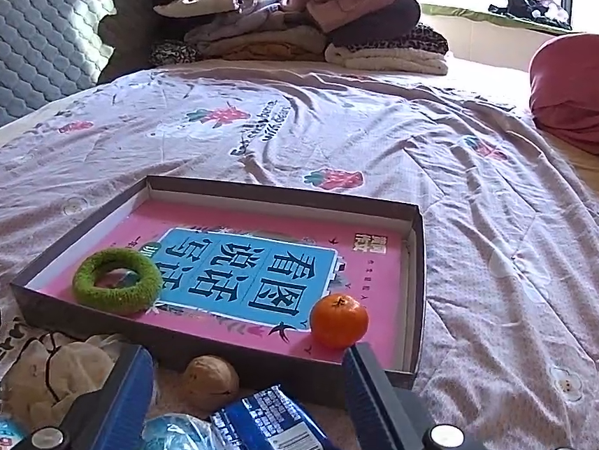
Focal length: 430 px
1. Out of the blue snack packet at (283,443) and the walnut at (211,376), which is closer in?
Should be the blue snack packet.
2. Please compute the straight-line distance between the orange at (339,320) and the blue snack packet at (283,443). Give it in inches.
I get 3.7 in.
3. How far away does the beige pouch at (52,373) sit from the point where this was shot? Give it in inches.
About 8.2 in from the camera.
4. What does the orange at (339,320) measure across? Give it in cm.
3.9 cm, roughly.
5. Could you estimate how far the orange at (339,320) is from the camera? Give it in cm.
It's 26.3 cm away.
